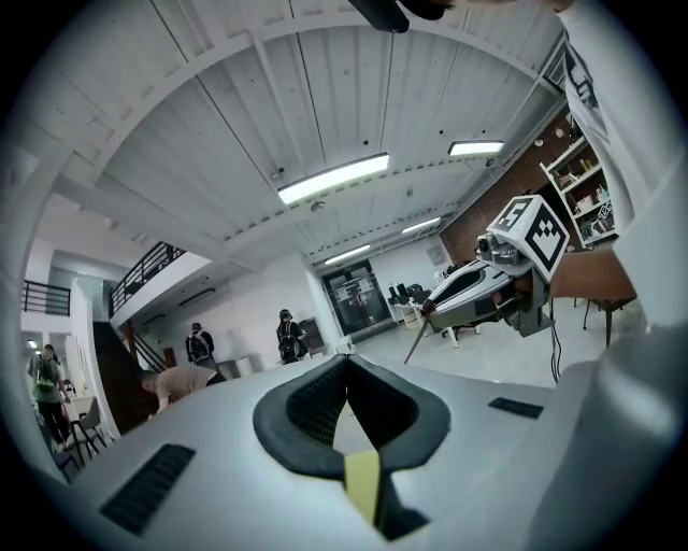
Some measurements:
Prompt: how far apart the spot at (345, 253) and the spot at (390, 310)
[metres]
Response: That's roughly 2.092 metres.

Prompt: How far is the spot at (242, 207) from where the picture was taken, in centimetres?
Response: Estimated at 183.1 centimetres.

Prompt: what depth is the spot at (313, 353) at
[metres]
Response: It's about 2.785 metres away.

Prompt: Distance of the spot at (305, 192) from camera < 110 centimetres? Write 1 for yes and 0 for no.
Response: 0

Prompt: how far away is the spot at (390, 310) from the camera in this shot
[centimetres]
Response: Looks like 447.5 centimetres.

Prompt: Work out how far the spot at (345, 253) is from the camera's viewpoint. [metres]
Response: Depth: 3.884 metres.

